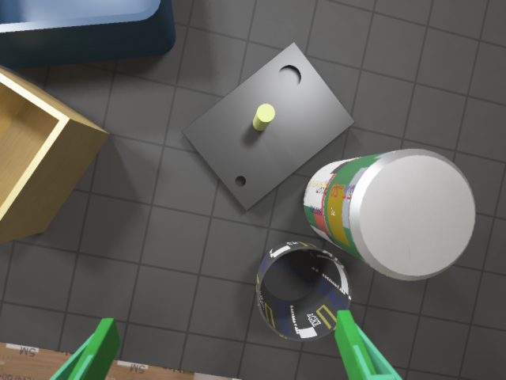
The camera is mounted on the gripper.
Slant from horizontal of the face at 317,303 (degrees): 79
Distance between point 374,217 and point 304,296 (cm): 13
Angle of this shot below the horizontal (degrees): 85
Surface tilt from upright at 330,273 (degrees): 10
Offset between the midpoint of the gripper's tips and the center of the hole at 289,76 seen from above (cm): 16
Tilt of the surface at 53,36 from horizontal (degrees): 90
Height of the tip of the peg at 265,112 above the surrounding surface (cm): 4
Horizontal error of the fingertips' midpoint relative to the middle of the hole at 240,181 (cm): 6
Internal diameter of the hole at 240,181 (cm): 1
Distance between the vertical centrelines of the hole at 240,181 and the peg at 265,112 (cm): 5
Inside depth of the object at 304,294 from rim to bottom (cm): 5
